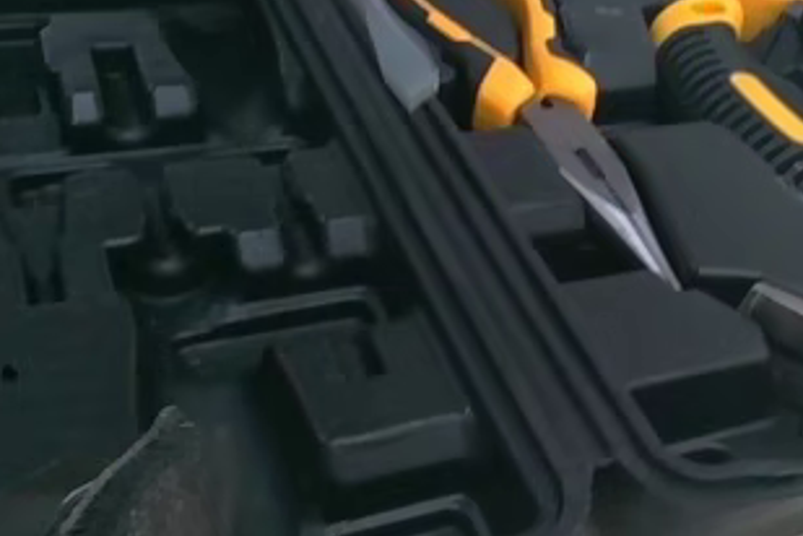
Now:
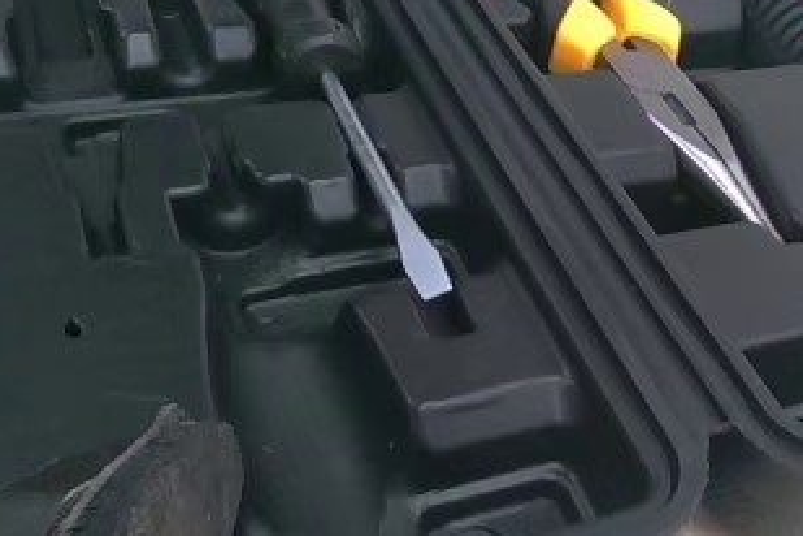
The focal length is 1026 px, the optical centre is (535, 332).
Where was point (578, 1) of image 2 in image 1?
[499, 61]
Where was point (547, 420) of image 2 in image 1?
[450, 454]
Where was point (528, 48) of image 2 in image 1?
[450, 106]
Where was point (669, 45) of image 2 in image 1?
[584, 103]
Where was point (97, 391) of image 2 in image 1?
[30, 430]
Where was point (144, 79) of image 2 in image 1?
[87, 134]
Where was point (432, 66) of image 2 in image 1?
[359, 124]
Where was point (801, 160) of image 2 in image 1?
[700, 211]
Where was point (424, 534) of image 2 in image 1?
out of view
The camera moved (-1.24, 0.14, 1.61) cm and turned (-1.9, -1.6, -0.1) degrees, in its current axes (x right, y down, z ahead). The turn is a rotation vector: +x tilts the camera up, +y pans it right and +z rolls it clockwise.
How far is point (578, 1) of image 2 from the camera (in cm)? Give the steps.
Match in image 1: (499, 61)
Lens distortion: small
With the camera's turn undone = (499, 61) rotated by (1.9, 1.6, 0.1) degrees = (528, 24)
Parallax in x = 528 - 578 = -50 px
Pixels from centre = 528 - 535 = -7 px
Depth = (focal length * move right - pixels from centre * move ahead) / parallax = (1026 * (-1.24) - (-7) * 1.61) / (-50) = (-1272.24 - (-11.27)) / (-50) = -1260.97 / (-50) = 25.2 cm
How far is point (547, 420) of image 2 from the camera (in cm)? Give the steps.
Match in image 1: (450, 454)
Lens distortion: small
With the camera's turn undone = (450, 454) rotated by (1.9, 1.6, 0.1) degrees = (479, 419)
Parallax in x = 479 - 547 = -68 px
Pixels from centre = 479 - 535 = -56 px
Depth = (focal length * move right - pixels from centre * move ahead) / parallax = (1026 * (-1.24) - (-56) * 1.61) / (-68) = (-1272.24 - (-90.16)) / (-68) = -1182.08 / (-68) = 17.4 cm
